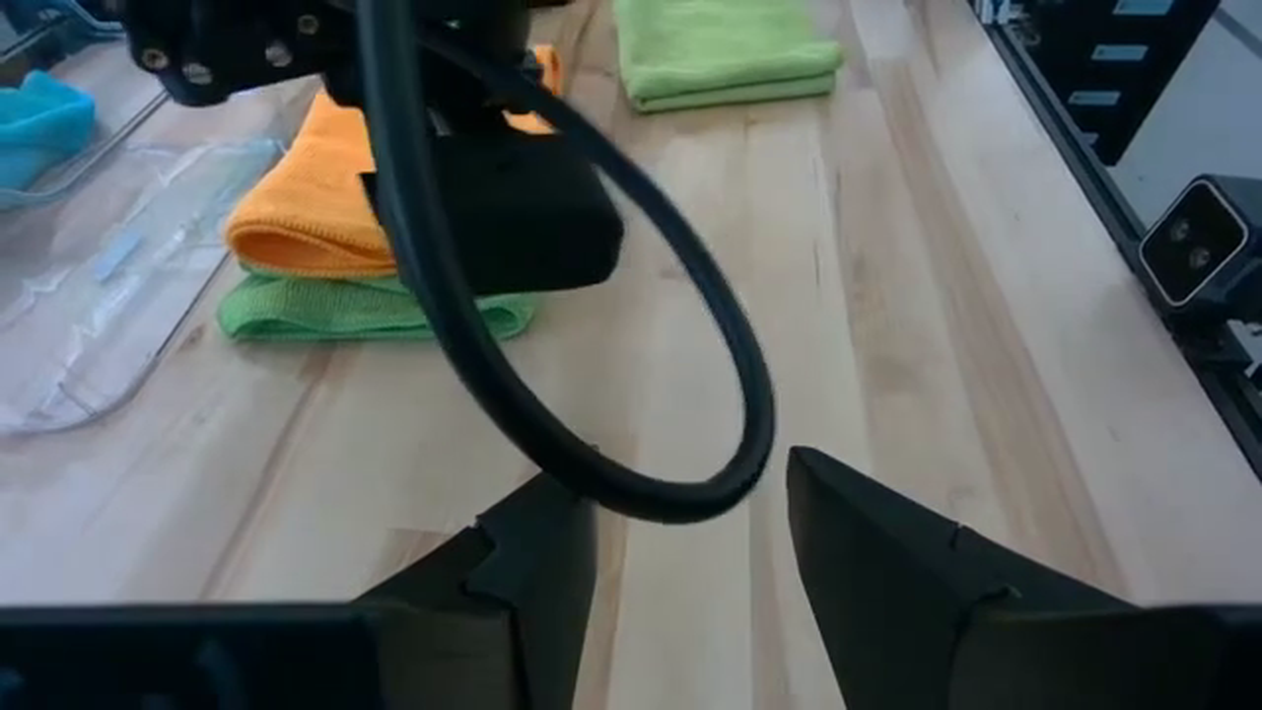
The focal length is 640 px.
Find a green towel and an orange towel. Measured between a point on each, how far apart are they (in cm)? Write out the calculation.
Green towel: at (712, 52), depth ≈ 43.1 cm
Orange towel: at (304, 229), depth ≈ 27.6 cm
Offset in the image plane ≈ 24.8 cm
Depth offset = 43.1 - 27.6 = 15.5 cm
Total distance = √(offset in the image plane² + depth offset²) = √(24.8² + 15.5²) = 29.2 cm
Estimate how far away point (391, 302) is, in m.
0.289
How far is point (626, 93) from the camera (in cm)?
43.4
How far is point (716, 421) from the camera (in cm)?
25.5
